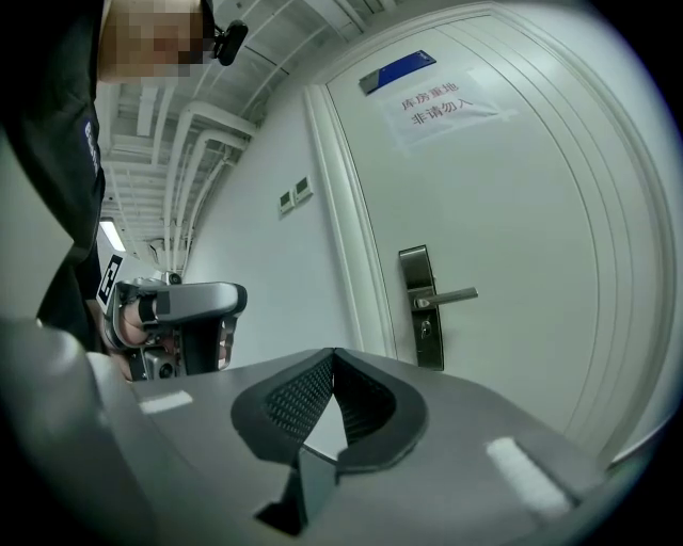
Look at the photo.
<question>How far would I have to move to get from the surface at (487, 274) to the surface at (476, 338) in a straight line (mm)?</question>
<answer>The distance is about 156 mm.</answer>
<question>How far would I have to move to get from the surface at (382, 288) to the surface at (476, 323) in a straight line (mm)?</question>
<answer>The distance is about 258 mm.</answer>
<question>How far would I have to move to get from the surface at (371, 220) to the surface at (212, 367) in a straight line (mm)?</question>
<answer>The distance is about 465 mm.</answer>
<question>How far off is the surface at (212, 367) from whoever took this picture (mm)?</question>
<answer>Looks like 125 mm.</answer>
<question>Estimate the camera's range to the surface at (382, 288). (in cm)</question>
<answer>The surface at (382, 288) sits about 44.4 cm away.</answer>
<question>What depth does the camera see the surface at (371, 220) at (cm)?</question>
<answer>Close to 45.2 cm.</answer>
